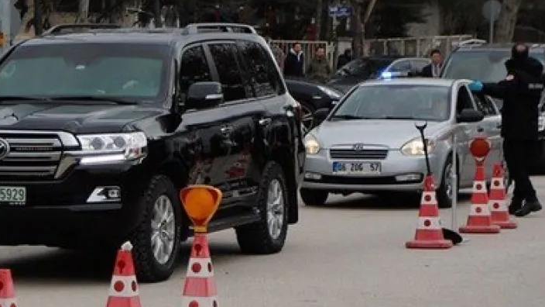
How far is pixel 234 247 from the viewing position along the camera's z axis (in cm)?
1622

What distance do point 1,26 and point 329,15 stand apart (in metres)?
32.8

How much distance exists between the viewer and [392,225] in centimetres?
1875

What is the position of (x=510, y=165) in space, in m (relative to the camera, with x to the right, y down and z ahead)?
(2.54, 0.13, 19.29)

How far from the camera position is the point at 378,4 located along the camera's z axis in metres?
60.7

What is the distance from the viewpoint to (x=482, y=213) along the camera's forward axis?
699 inches

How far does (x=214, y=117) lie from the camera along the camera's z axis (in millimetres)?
14280

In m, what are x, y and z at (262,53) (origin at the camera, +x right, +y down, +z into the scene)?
(-0.09, -0.90, 16.22)

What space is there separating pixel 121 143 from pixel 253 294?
4.69ft

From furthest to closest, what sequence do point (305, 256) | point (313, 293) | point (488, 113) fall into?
point (488, 113) → point (305, 256) → point (313, 293)

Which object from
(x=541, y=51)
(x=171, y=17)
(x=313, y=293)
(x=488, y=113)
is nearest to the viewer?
(x=313, y=293)

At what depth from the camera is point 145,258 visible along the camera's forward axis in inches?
508

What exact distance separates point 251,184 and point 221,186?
2.33 ft

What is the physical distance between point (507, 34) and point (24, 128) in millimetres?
45230

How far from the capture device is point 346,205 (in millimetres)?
21488

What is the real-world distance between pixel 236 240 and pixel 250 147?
204 cm

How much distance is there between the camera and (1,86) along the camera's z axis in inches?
561

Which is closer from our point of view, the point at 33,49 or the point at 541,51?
the point at 33,49

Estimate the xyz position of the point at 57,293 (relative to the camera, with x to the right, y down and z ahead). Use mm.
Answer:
(-1514, 985, 12644)

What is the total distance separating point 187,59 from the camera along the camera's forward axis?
14.5m

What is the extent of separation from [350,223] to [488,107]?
5155 millimetres

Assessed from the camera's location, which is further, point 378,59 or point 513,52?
point 378,59

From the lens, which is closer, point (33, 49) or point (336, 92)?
point (33, 49)
